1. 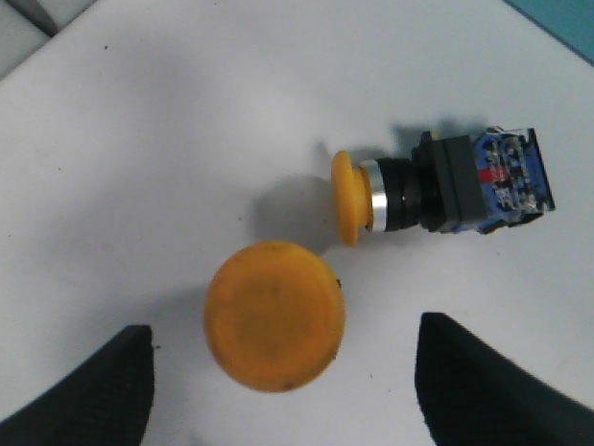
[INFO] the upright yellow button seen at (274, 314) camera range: 0.127 meters
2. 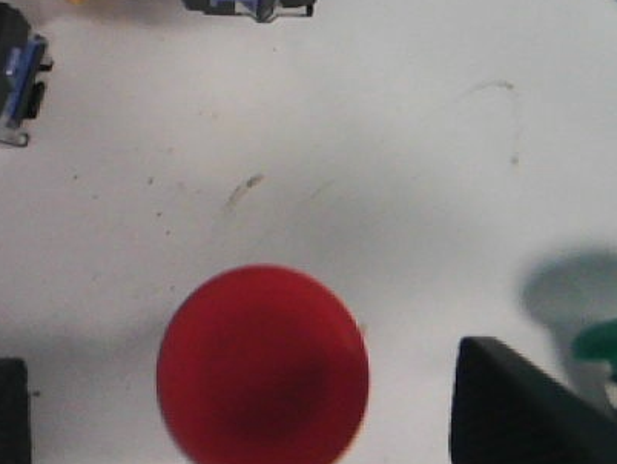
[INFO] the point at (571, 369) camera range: 0.214 meters
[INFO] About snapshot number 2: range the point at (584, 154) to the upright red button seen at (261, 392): 0.136 meters
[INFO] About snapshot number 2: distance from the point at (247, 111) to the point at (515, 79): 0.081 meters
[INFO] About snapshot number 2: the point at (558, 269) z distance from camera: 0.219 meters
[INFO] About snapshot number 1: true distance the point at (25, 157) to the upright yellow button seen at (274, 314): 0.164 meters
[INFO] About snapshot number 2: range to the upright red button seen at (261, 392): 0.137 meters
